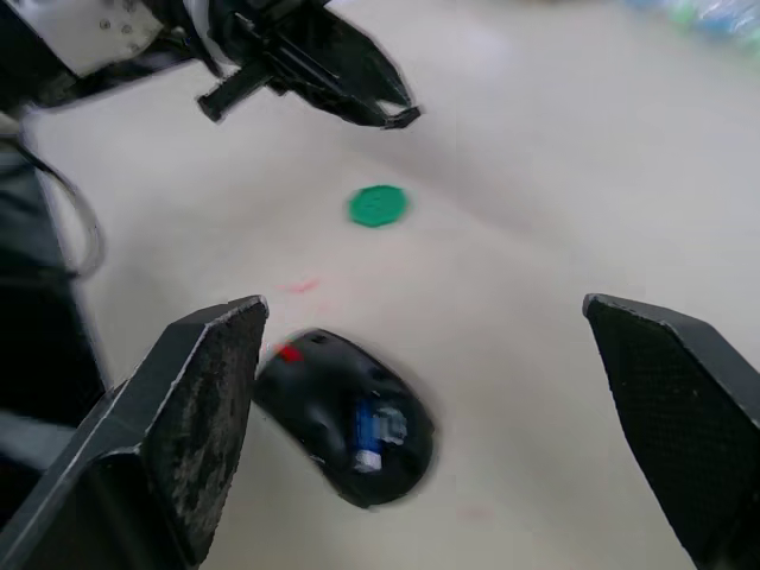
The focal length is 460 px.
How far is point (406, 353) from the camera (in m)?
0.267
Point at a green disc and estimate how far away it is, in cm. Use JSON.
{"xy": [375, 207], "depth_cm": 35.9}
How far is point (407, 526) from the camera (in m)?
0.204
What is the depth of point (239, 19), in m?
0.213
